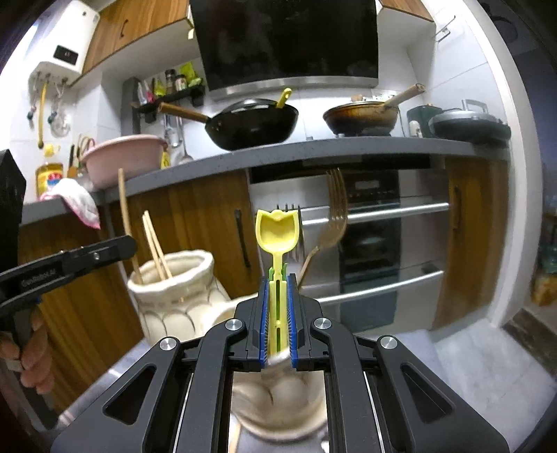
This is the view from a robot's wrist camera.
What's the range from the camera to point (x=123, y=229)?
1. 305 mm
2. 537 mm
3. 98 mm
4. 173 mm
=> 2
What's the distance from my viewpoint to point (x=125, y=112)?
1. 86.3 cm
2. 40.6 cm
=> 1
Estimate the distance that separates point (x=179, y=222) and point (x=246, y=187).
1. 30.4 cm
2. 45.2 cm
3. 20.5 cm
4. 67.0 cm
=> 3
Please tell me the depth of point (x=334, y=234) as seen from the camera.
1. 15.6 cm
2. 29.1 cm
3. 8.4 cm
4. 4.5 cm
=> 1
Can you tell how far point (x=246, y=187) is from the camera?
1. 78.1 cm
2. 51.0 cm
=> 2
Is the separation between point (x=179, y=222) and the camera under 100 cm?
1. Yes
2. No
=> 1
